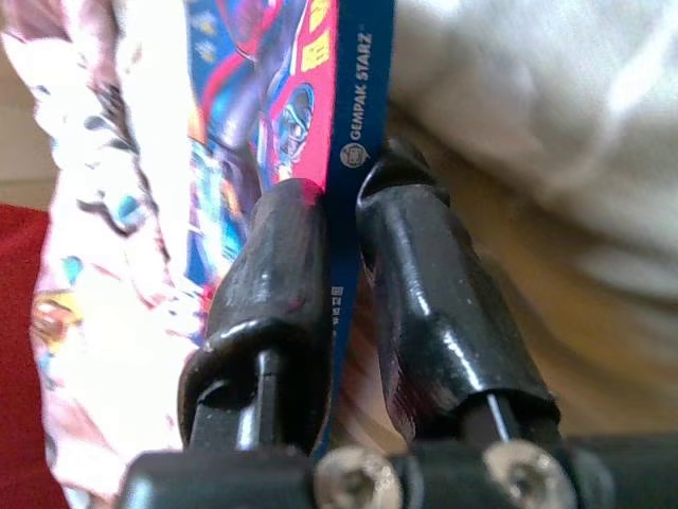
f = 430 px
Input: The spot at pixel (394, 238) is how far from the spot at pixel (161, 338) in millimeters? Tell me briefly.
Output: Looks like 263 millimeters.
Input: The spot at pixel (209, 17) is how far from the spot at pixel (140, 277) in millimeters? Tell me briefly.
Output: Looks like 216 millimeters.
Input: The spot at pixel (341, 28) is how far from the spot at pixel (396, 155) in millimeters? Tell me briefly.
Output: Looks like 23 millimeters.
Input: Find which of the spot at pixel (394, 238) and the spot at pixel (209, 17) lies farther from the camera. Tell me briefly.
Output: Looks like the spot at pixel (209, 17).
